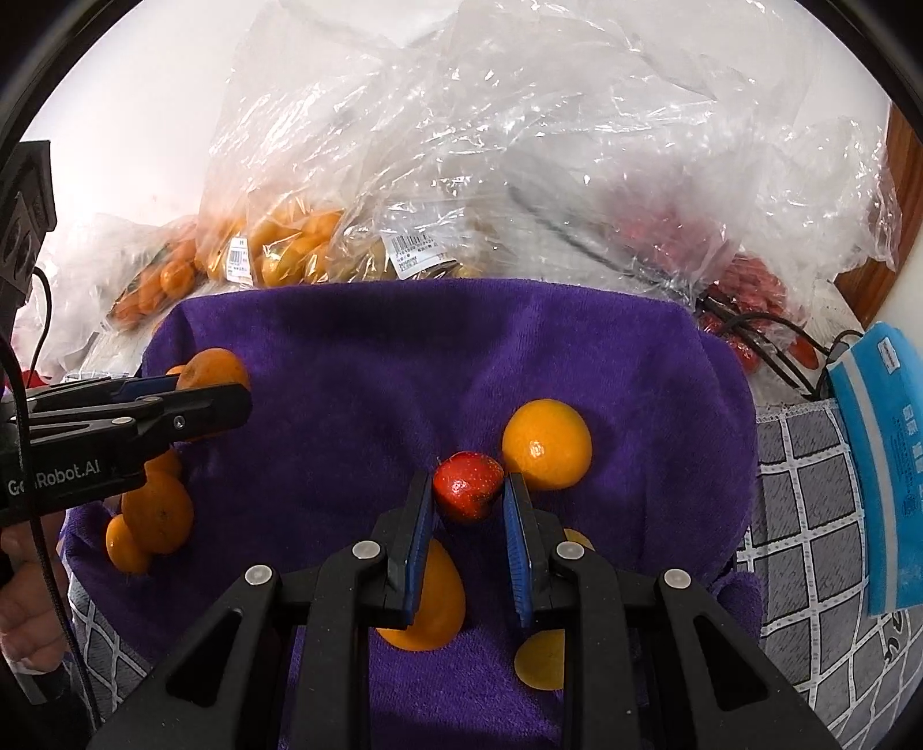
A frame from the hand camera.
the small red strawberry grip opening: 2 centimetres
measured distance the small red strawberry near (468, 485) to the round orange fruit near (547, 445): 3 centimetres
